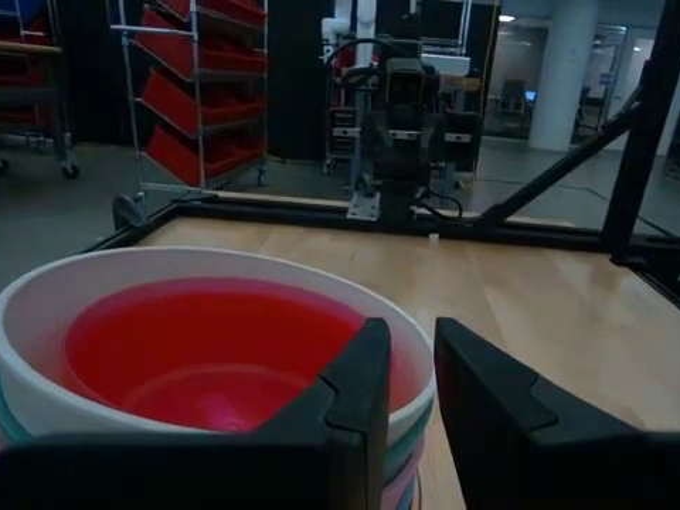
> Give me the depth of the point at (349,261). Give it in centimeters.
That's 63.6 cm.
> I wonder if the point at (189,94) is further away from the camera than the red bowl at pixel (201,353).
yes
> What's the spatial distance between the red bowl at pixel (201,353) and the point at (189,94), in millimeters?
About 3140 mm apart.
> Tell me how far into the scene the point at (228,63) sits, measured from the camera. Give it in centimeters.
326.8 cm.
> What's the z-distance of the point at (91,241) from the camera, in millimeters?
It's roughly 2720 mm from the lens.
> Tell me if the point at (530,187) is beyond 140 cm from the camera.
no
